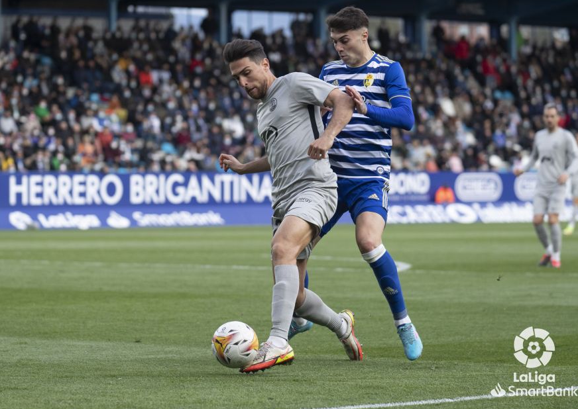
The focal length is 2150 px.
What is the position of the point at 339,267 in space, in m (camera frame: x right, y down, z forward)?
(0.72, 0.91, 30.86)

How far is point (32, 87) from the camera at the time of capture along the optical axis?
208 feet

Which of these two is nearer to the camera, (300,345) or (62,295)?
(300,345)

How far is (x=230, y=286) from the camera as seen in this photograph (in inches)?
982

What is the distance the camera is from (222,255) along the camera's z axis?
3625cm

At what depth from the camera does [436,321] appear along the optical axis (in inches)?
723

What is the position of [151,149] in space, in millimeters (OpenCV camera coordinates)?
(-4051, -1630, 63341)

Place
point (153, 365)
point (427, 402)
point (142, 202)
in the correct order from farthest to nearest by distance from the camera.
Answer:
point (142, 202) → point (153, 365) → point (427, 402)

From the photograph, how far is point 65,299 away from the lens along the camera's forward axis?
72.6 feet

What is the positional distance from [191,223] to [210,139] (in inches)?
265

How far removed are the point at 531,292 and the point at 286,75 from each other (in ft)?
33.0

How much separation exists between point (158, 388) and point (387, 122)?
3.25 meters

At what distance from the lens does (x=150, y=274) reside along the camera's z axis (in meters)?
28.7

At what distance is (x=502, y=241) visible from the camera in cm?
4391

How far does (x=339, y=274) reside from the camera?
28547 mm

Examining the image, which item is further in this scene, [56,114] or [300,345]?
[56,114]

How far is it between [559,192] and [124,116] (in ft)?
119

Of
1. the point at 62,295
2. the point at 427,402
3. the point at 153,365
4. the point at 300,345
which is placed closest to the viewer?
the point at 427,402

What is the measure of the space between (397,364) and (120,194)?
45.0 metres

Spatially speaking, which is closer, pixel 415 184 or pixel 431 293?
pixel 431 293

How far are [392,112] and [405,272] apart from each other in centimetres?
1541

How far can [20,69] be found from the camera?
65.2 metres

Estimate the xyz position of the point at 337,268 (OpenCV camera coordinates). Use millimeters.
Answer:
(684, 910, 30609)
